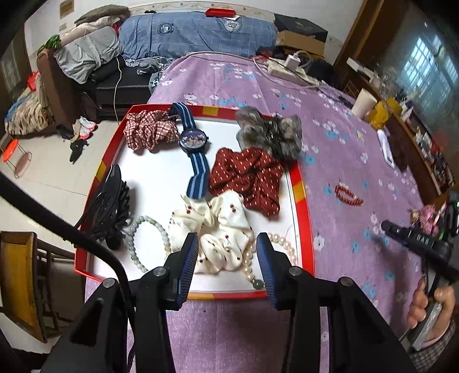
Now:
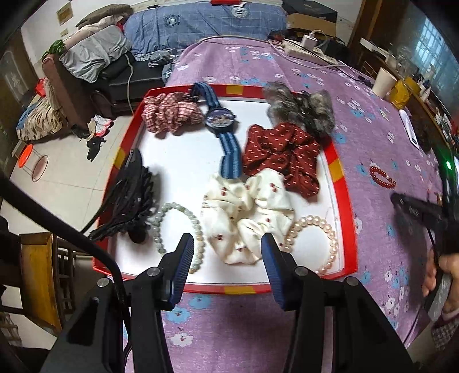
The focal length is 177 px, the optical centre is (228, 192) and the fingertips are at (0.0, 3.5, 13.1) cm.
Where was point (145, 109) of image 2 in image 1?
[127, 125]
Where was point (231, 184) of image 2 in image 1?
[196, 203]
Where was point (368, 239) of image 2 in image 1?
[331, 255]
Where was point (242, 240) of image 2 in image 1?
[204, 253]
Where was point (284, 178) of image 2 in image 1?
[245, 199]
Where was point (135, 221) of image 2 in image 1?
[112, 231]
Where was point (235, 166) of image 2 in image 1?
[201, 187]
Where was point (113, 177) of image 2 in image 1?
[95, 189]
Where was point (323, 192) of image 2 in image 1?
[286, 212]
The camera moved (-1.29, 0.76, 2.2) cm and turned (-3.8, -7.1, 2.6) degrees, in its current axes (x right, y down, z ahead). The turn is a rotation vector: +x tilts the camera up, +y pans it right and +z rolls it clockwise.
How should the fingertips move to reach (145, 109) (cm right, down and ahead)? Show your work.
Match in image 1: (127, 125)
Lens distortion: too large to triangulate
Depth ≈ 20.5 cm
Right of the camera ≈ -11.4 cm
Down from the camera ≈ -11.5 cm
Offset = (right, down, depth) - fingertips = (-11.4, -11.5, 20.5) - (0.0, 3.5, 13.1) = (-11.4, -15.0, 7.4) cm
Would the fingertips close on that exact spot? no
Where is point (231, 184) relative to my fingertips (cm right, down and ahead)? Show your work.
Match in image 1: (196, 203)
Lens distortion: too large to triangulate
Depth ≈ 15.4 cm
Right of the camera = (x - centre x) · depth / focal length = (231 - 228) · 15.4 / 177 = 0.3 cm
Down from the camera = (y - centre y) · depth / focal length = (184 - 192) · 15.4 / 177 = -0.7 cm
Offset = (right, down, depth) - fingertips = (0.3, -0.7, 15.4) - (0.0, 3.5, 13.1) = (0.3, -4.2, 2.3) cm
Would the fingertips close on that exact spot? no
